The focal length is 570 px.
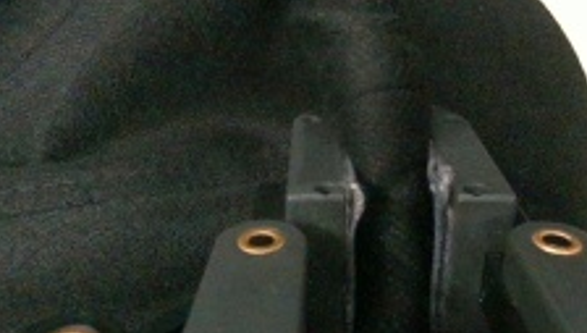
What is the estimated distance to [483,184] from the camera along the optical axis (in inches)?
3.20

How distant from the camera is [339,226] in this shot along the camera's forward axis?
0.267 ft

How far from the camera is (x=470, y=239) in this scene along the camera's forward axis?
3.16 inches

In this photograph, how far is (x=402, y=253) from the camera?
3.50 inches

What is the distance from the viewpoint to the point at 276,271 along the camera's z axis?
0.07m
